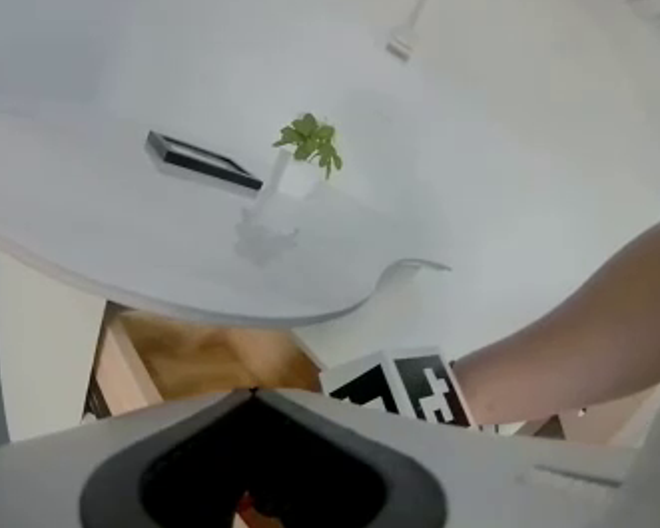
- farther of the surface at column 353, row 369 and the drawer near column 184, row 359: the drawer near column 184, row 359
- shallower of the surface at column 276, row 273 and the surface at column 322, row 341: the surface at column 276, row 273
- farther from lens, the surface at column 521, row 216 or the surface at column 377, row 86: the surface at column 521, row 216
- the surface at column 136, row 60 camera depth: 79.2 cm
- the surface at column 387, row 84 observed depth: 99.3 cm
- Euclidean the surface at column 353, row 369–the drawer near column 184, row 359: 27.8 cm
